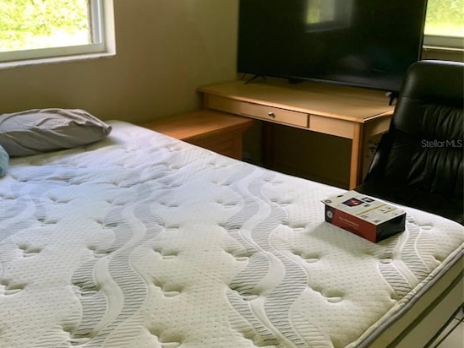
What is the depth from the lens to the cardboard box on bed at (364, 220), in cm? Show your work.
Edges: (323, 200), (403, 231)
Real size across the view ≈ 27.6 cm
Size in pixels = √((403 − 323)² + (231 − 200)²) = 86 px
Focal length ≈ 530 px
Distance from the camera = focal length × real size ÷ size in pixels = 530 × 27.6 ÷ 86 = 170.1 cm
